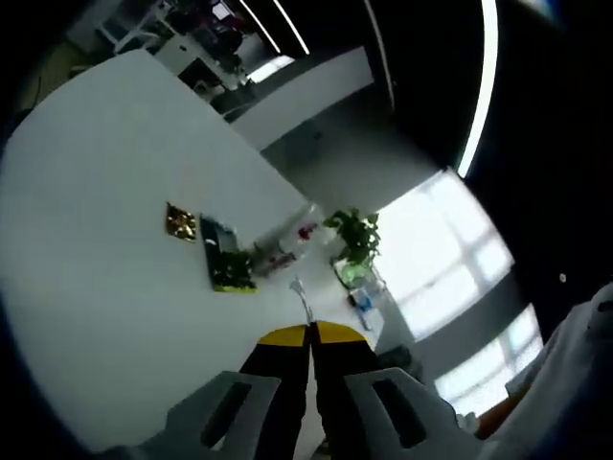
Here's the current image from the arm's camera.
camera proximity the spot at pixel (286, 83) vs the spot at pixel (313, 147): the spot at pixel (286, 83)
proximity winner the spot at pixel (244, 210) vs the spot at pixel (415, 147): the spot at pixel (244, 210)
depth excess of the spot at pixel (281, 124) over the spot at pixel (283, 311): 7 feet
measured distance the spot at pixel (286, 83) to the spot at pixel (313, 147): 4 feet
distance from the spot at pixel (244, 210) to the spot at pixel (353, 86): 10 feet
the spot at pixel (353, 86) distance from lens: 8 feet
